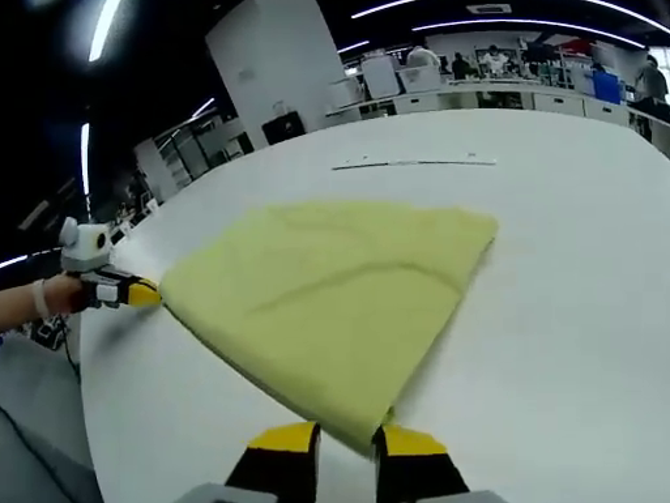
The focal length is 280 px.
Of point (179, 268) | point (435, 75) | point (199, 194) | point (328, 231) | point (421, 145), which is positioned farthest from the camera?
point (435, 75)

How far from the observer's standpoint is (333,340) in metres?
0.15

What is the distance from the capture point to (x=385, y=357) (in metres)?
0.13

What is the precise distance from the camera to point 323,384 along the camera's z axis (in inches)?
5.18

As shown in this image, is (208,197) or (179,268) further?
(208,197)

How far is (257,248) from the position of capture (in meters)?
0.31

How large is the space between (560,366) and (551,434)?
3.9 centimetres

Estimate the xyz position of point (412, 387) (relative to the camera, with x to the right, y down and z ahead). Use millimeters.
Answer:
(40, 69, 125)

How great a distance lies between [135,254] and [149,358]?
651 mm

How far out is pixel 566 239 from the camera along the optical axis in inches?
6.65

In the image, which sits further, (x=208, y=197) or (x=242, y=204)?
(x=208, y=197)

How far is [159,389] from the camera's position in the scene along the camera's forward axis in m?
0.18

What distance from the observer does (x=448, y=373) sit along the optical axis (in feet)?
0.41

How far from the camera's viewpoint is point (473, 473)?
0.08m

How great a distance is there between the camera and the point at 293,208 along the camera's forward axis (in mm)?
374

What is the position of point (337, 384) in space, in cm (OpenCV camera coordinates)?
(0.1, 6.7, 12.8)

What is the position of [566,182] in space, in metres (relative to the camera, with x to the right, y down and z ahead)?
(0.275, -0.099, 0.241)

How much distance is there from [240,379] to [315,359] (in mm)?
63

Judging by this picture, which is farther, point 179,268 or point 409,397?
point 179,268

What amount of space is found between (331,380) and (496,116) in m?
0.79

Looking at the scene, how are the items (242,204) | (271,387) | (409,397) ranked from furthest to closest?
(242,204) > (271,387) > (409,397)

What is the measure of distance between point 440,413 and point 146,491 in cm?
20.5

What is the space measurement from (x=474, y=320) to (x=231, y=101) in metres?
3.61
